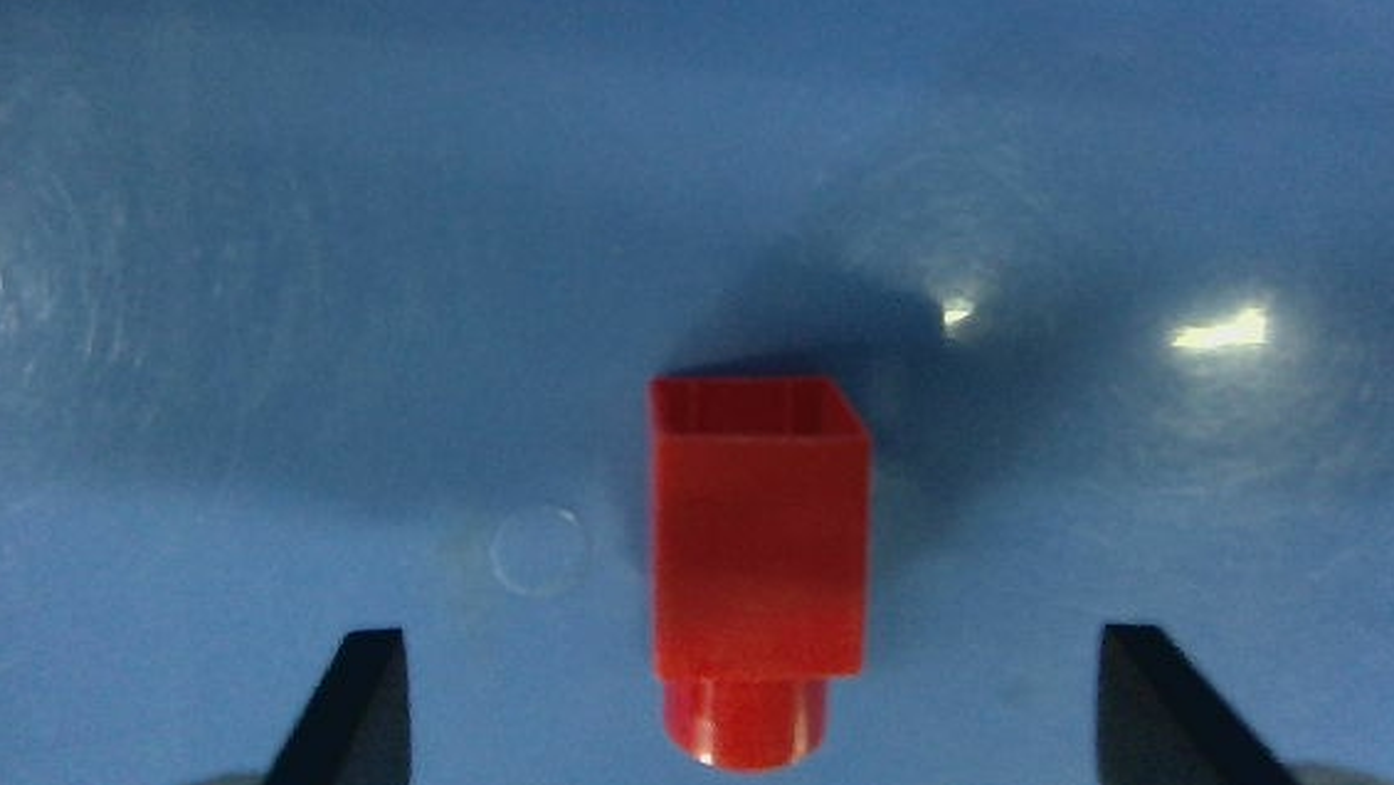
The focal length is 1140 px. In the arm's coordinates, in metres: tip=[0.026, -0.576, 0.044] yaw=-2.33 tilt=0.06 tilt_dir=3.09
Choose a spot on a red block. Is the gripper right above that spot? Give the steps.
Red block: at (761, 554)
Where the gripper would land: (755, 630)
Error right in the picture ≈ 0.001 m
Error up in the picture ≈ 0.011 m
Picture right, in the arm's axes = (cos(yaw), sin(yaw)) = (cos(-2.33), sin(-2.33)) = (-0.688, -0.725)
Picture up, in the arm's axes = (-sin(yaw), cos(yaw)) = (0.725, -0.688)
Move = error right × picture right + error up × picture up = 0.001 × (-0.688, -0.725) + 0.011 × (0.725, -0.688) = (0.007, -0.008) m
Target = tip + move = (0.026, -0.576) + (0.007, -0.008) = (0.033, -0.584) m
Length of the move = √(0.007² + (-0.008)²) = 0.011 m
Lined up (within 0.02 m)? 0.011 < 0.02, so yes
